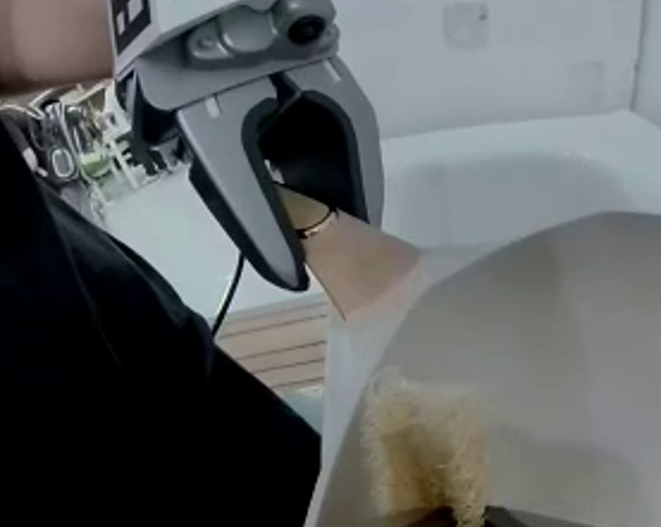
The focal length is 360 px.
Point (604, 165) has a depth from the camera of 32 centimeters.
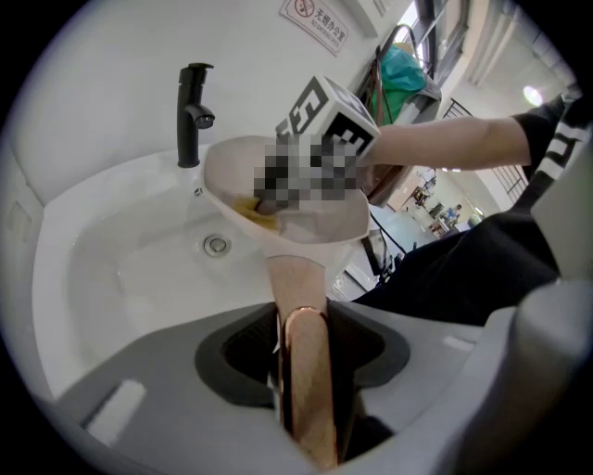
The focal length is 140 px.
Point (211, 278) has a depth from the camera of 25 centimeters.
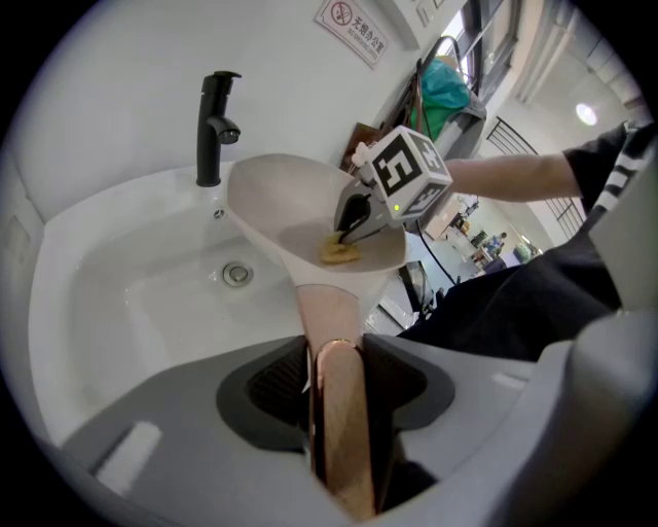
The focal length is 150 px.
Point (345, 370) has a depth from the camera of 7 centimeters.
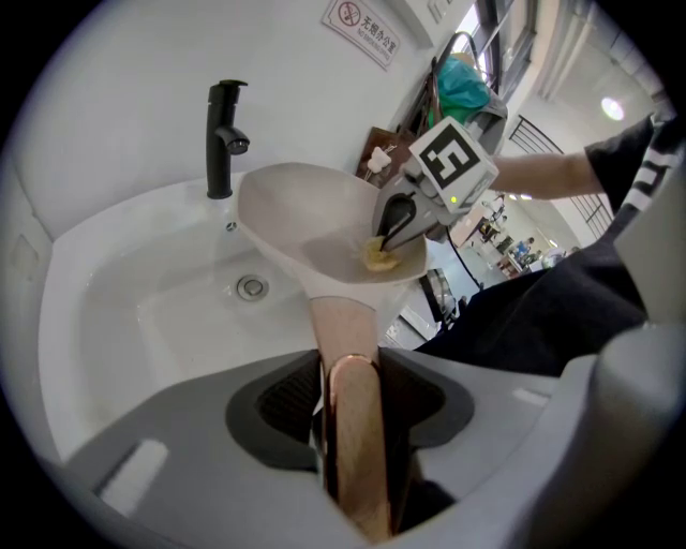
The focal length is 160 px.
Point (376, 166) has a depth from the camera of 46 centimeters.
